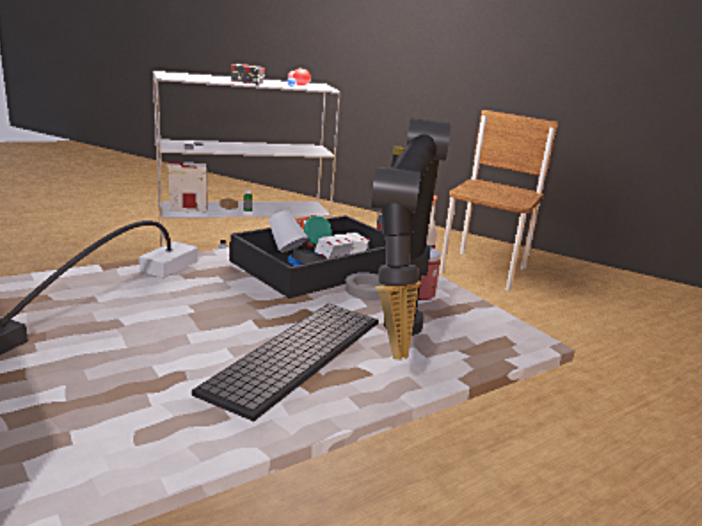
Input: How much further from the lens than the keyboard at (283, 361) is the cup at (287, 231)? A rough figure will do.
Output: 0.4 metres.
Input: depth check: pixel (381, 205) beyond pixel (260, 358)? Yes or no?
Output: No.
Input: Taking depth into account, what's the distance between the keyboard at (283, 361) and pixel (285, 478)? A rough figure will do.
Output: 0.8 metres.
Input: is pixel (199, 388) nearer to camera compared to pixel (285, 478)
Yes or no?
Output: Yes.
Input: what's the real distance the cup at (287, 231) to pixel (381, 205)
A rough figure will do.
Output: 0.6 metres.
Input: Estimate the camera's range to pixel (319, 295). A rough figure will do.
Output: 1.5 metres.
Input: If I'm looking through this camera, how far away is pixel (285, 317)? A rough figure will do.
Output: 1.4 metres.
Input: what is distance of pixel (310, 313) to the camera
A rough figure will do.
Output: 1.4 metres.
